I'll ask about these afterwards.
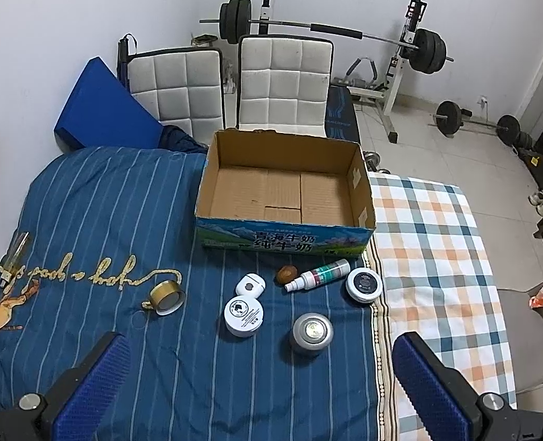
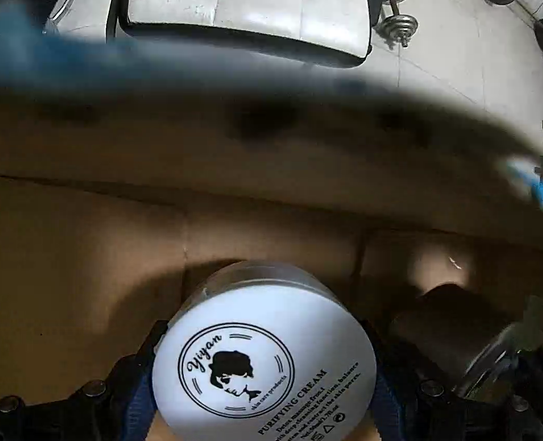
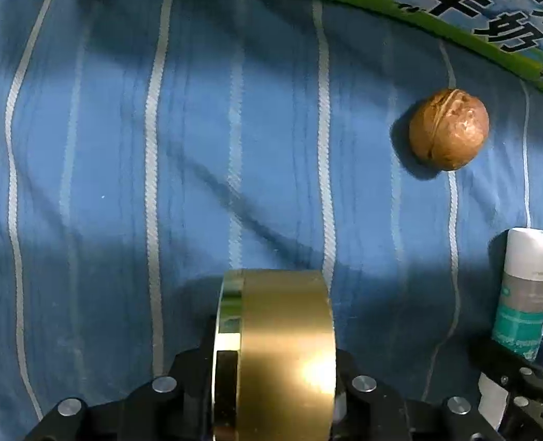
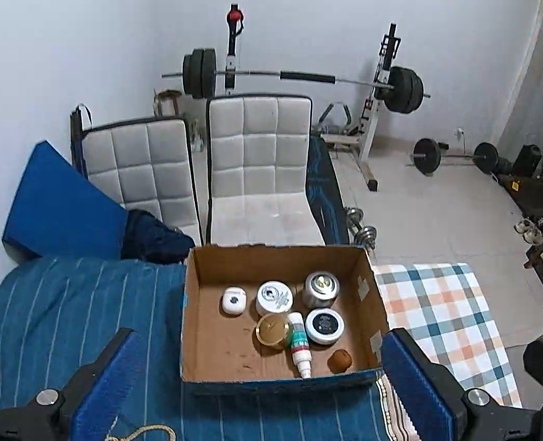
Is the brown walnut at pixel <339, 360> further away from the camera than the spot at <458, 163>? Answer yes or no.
no
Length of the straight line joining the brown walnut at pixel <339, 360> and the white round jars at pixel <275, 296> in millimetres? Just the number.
171
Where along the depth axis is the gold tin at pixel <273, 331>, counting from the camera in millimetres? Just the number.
538
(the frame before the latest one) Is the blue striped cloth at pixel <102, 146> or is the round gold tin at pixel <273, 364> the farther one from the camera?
blue striped cloth
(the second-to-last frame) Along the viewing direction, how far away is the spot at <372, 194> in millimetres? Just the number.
119
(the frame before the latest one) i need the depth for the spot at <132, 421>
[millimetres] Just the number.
56
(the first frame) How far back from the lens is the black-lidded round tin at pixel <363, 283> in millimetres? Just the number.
591
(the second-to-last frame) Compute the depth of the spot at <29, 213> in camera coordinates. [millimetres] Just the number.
94
